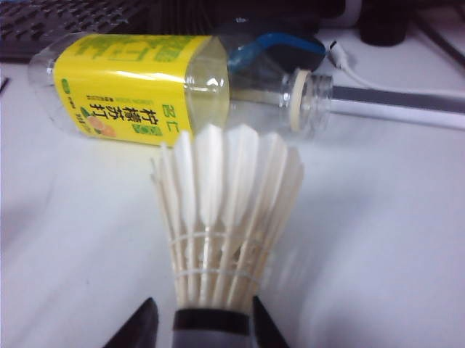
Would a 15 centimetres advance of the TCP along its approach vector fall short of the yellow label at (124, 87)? No.
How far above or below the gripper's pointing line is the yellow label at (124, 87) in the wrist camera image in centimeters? Should be 2.9 centimetres up.
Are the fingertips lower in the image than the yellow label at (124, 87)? Yes.
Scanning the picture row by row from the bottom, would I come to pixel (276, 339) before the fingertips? Yes.
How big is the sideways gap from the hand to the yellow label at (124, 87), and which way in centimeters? Approximately 5.2 centimetres left.
